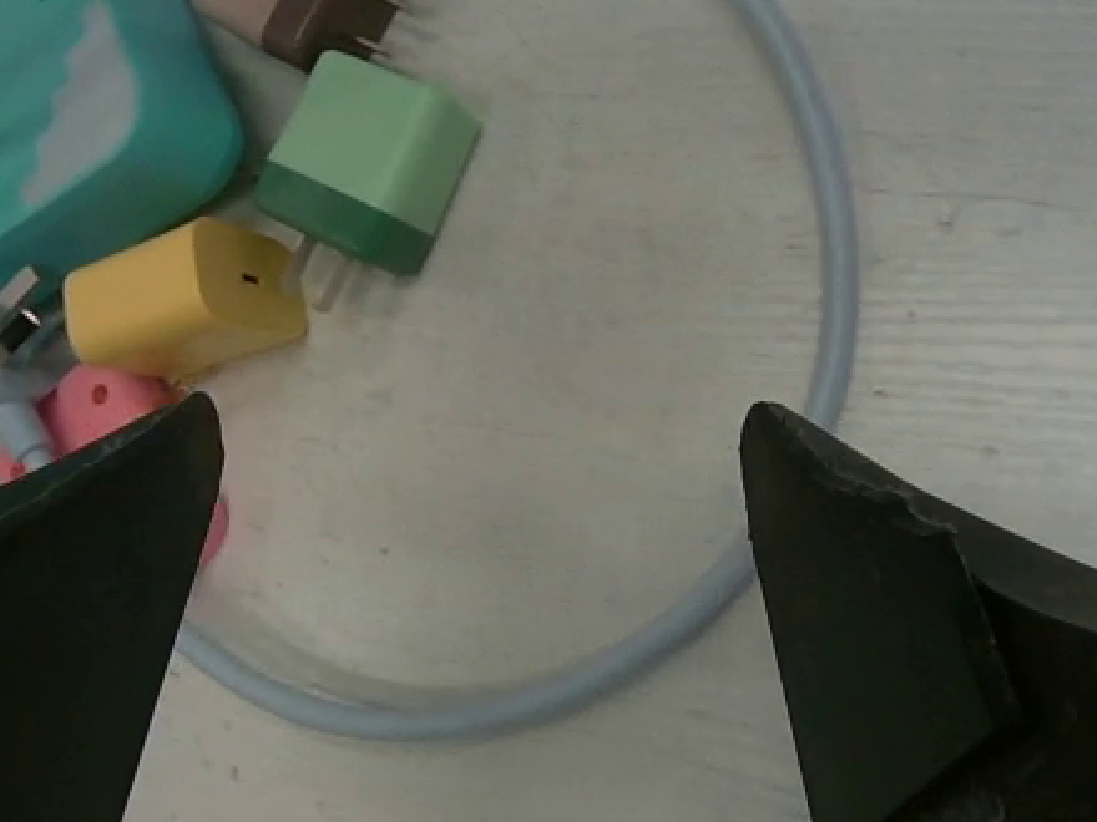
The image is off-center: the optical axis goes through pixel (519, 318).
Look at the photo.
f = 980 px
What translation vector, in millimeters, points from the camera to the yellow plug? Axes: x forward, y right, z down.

(226, -77, -4)

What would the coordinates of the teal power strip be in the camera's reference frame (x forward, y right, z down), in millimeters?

(238, -108, -47)

